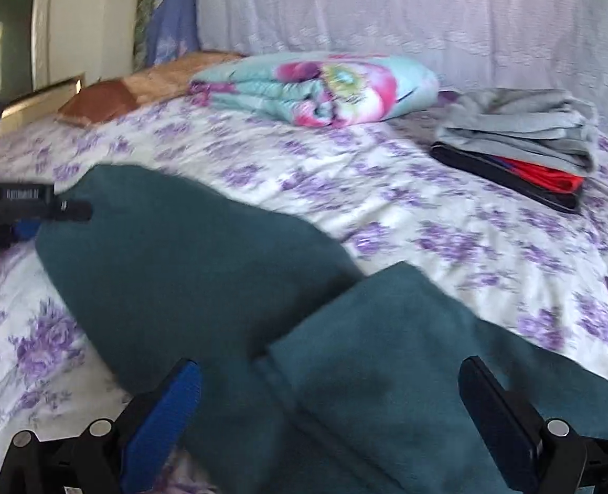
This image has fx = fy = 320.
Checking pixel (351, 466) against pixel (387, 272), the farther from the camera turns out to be pixel (387, 272).
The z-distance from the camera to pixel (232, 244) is 22.2 centimeters.
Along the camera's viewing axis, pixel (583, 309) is 18.9 centimeters out.
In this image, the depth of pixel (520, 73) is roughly 55.1 centimeters.
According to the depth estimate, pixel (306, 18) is 80.4 centimeters from the camera.
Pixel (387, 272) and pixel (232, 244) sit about 10.7 centimeters from each other.
